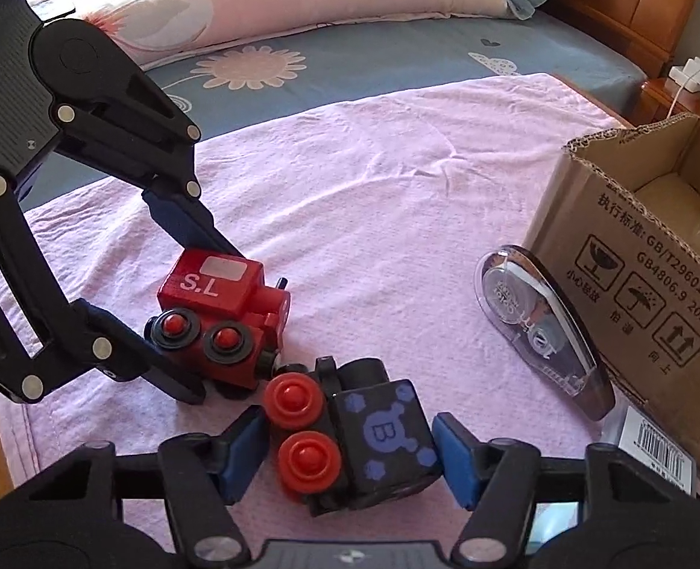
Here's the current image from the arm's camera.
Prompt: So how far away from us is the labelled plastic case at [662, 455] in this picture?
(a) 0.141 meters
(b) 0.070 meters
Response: a

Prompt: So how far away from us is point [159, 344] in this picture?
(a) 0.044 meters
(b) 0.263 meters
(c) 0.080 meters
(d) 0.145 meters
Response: d

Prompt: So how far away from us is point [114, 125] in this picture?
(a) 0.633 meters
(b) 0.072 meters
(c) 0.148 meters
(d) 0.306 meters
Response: c

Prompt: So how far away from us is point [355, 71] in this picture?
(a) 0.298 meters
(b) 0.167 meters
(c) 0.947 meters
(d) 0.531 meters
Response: d

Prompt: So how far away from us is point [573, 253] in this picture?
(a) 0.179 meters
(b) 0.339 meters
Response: a

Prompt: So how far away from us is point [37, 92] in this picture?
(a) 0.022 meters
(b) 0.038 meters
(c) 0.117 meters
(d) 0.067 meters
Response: c

